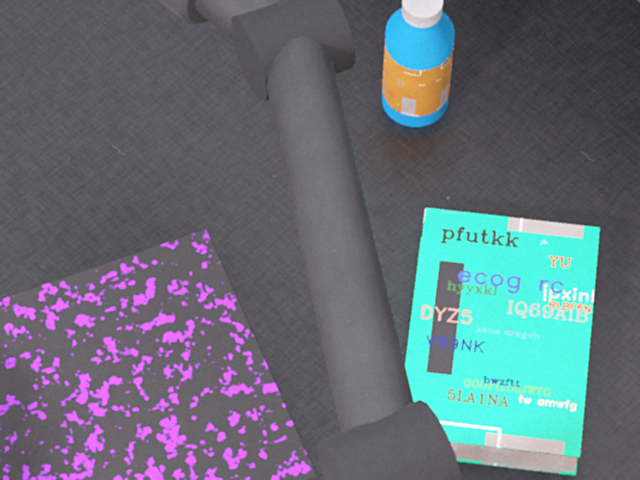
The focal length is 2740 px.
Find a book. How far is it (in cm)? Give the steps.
Location: (504, 336)
Opposite edges: (410, 331), (588, 351)
Apparent size = √((588 - 410)² + (351 - 331)²) = 179 px
Physical size ≈ 13.0 cm
Distance = focal length × physical size / apparent size = 2740 × 13.0 / 179 = 199.0 cm
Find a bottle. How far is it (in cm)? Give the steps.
Location: (417, 63)
Opposite edges: (384, 60), (451, 65)
Apparent size = √((451 - 384)² + (65 - 60)²) = 67 px
Physical size ≈ 5.0 cm
Distance = focal length × physical size / apparent size = 2740 × 5.0 / 67 = 204.5 cm
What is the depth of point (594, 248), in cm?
202.8
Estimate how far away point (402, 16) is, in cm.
203.0
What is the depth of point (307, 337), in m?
2.022
